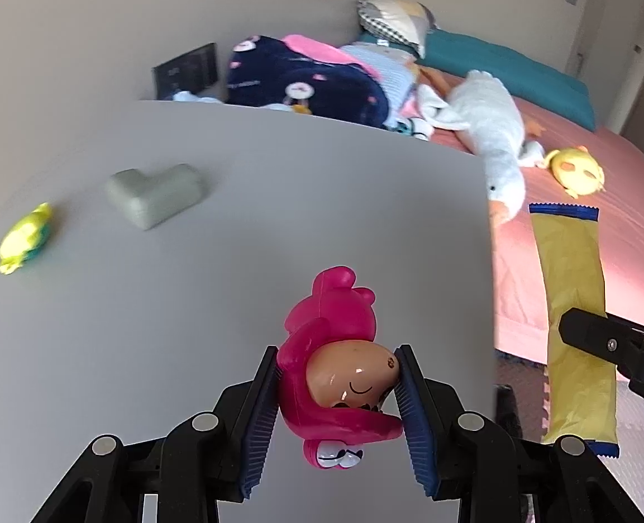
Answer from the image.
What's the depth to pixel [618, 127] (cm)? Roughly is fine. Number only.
263

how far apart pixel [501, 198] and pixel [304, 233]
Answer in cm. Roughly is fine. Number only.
60

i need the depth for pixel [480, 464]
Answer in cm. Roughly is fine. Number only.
6

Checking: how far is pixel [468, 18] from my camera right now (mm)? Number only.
2059

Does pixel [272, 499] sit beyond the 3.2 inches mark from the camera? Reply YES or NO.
YES

